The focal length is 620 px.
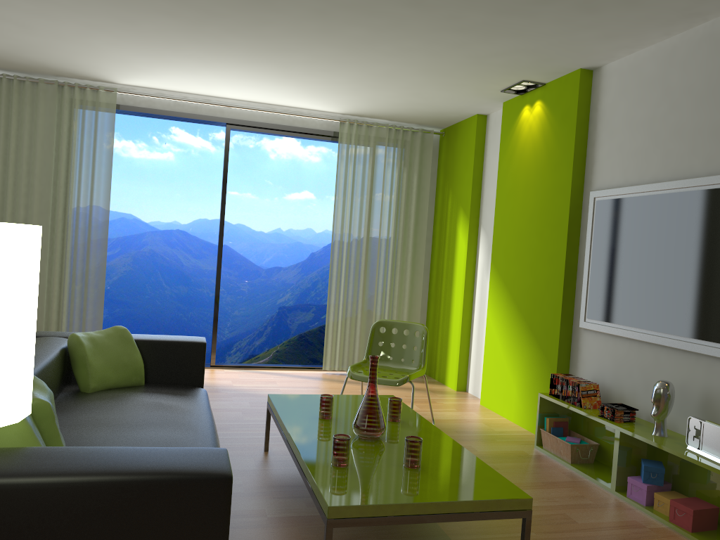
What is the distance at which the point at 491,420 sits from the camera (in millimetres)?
4938

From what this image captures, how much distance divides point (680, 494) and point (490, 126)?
3633 millimetres

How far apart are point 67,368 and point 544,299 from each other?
3212mm

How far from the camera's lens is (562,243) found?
441 cm

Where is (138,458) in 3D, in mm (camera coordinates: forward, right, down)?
(1707, -605, 515)

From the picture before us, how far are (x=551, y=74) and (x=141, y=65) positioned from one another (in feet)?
10.5

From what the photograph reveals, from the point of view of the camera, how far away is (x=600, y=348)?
4.10 m

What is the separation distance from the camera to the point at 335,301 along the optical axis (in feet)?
20.8

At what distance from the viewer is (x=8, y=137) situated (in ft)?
18.2

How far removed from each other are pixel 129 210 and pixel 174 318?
7.19 ft

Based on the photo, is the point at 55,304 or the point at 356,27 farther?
the point at 55,304

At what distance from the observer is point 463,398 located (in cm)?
566

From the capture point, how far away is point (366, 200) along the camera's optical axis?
643cm

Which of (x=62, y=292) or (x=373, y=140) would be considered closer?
(x=62, y=292)

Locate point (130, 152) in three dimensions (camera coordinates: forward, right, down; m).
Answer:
(11.56, -4.26, -2.17)

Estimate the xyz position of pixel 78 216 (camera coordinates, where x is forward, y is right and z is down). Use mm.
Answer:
(5690, -2570, -484)

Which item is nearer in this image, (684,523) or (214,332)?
(684,523)

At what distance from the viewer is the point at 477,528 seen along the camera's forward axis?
2902 millimetres

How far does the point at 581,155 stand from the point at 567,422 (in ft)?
6.05

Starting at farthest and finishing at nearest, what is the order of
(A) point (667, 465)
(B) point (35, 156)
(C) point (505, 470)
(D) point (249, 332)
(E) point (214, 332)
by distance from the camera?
(D) point (249, 332)
(E) point (214, 332)
(B) point (35, 156)
(C) point (505, 470)
(A) point (667, 465)

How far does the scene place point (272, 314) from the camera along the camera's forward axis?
1249cm

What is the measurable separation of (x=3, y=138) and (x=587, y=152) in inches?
192

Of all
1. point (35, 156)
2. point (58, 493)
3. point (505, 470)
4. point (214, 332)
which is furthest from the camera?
point (214, 332)
